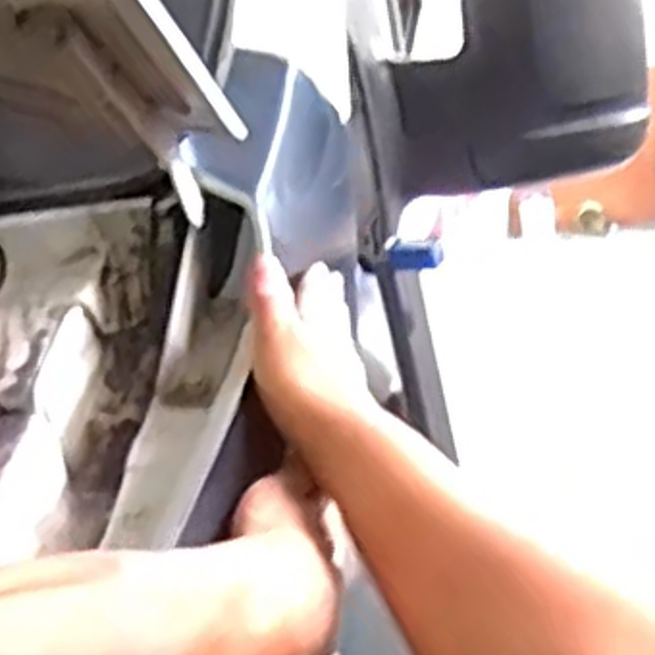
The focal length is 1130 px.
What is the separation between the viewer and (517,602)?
0.479 m

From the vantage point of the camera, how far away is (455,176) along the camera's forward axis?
1.047 metres

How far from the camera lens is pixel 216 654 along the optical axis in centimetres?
44.3

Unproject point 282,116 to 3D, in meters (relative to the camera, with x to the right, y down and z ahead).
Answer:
(-0.031, -0.146, 0.780)

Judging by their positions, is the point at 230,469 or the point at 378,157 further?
the point at 378,157

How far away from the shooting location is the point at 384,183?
41.09 inches

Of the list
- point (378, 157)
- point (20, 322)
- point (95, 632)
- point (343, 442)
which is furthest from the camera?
point (378, 157)

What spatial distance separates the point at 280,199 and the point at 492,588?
0.333 metres

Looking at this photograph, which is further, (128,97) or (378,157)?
(378,157)

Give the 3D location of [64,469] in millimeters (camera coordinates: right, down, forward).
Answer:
(-145, 78, 648)

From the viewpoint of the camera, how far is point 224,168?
0.735 meters

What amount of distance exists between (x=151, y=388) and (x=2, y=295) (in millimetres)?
109

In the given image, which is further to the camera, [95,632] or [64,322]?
[64,322]

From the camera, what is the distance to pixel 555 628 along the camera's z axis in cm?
46.0

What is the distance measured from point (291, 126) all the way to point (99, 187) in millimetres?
136

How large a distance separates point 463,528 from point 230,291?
289 mm

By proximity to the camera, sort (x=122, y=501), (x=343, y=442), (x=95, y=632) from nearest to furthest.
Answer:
(x=95, y=632), (x=343, y=442), (x=122, y=501)

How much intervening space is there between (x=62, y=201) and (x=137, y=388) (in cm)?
14.5

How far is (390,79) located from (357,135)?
0.064 meters

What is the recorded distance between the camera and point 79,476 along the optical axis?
659 mm

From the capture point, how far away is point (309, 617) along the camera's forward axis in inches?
20.13

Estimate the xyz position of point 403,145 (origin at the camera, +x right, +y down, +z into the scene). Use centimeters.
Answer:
(7.1, -16.9, 104.4)

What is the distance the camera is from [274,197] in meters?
0.737
